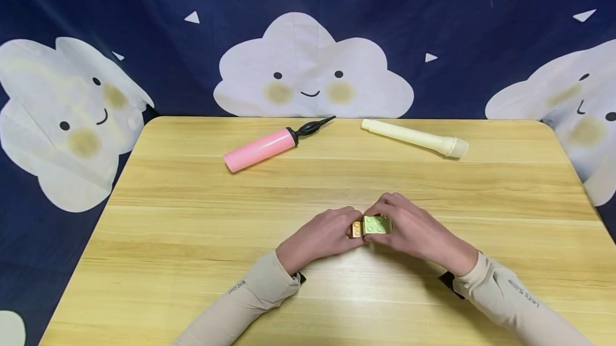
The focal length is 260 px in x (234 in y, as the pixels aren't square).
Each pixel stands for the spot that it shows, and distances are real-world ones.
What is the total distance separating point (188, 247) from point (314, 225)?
26.6 centimetres

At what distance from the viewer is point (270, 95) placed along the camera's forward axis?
0.598 m

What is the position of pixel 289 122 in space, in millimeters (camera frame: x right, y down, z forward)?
(-47, -142, 648)

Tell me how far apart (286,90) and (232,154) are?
20.5 centimetres

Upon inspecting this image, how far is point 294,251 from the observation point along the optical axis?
399 millimetres

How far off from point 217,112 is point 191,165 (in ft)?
0.570

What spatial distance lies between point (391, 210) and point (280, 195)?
0.836 ft

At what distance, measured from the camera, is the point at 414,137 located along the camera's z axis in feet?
1.891

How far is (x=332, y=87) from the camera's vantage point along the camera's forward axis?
0.575m

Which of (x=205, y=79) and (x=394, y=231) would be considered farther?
(x=205, y=79)

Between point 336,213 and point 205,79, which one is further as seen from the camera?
point 205,79

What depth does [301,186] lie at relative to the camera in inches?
21.93

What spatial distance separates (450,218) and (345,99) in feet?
1.190

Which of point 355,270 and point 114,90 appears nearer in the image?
point 355,270

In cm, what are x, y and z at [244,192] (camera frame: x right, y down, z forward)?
(-13.7, 4.6, 56.0)

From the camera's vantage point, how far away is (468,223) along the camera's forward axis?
0.498 m

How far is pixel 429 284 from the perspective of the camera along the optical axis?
17.77 inches

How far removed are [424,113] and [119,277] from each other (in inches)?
29.52

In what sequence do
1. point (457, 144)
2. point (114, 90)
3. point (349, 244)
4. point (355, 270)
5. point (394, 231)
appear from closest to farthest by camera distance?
point (394, 231) < point (349, 244) < point (355, 270) < point (457, 144) < point (114, 90)

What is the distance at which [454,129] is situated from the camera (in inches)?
23.73

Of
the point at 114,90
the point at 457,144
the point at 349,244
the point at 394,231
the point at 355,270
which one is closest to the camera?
the point at 394,231

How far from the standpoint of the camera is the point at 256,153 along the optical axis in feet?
1.843

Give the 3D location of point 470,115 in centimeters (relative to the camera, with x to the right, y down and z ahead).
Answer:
(39.4, -15.4, 61.2)
